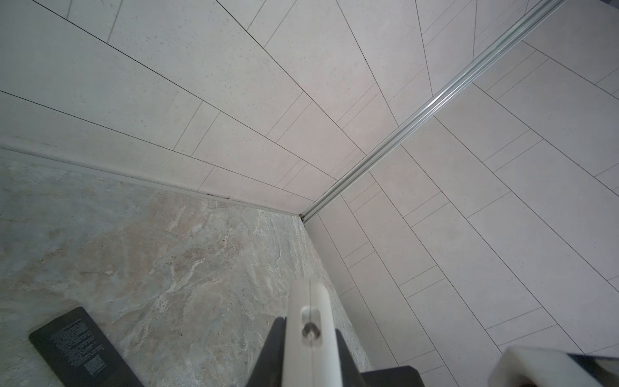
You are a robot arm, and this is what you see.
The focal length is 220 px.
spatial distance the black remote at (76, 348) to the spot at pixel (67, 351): 0.7 cm
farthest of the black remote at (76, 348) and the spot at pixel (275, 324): the black remote at (76, 348)
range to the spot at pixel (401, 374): 14.6 cm
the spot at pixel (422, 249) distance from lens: 66.7 cm
